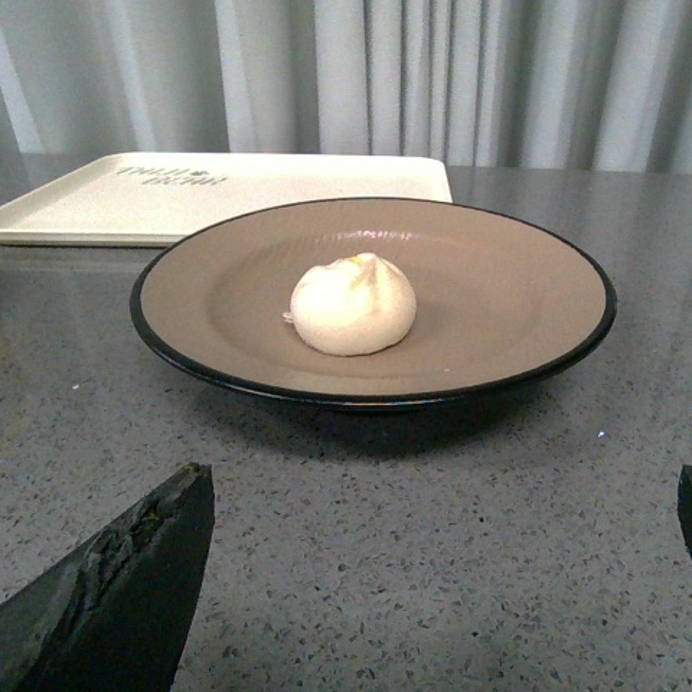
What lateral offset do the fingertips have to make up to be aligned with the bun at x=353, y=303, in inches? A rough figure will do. 1 in to the left
